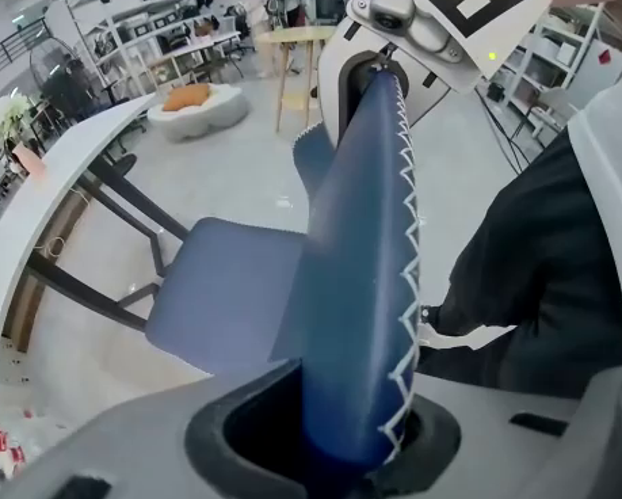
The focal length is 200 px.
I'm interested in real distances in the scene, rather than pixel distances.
The vector from the point at x=278, y=122 to the point at x=222, y=269 has a length of 139.3 cm.
The vector from the point at x=222, y=357 to the point at x=424, y=195 has a length of 129.7 cm.
The vector from the point at x=393, y=189 to the point at x=214, y=185 has a length of 141.0 cm.
The point at x=424, y=195 appears at a camera distance of 114.6 cm.
In this image, the depth of the point at x=233, y=151 is roughly 142.2 cm.
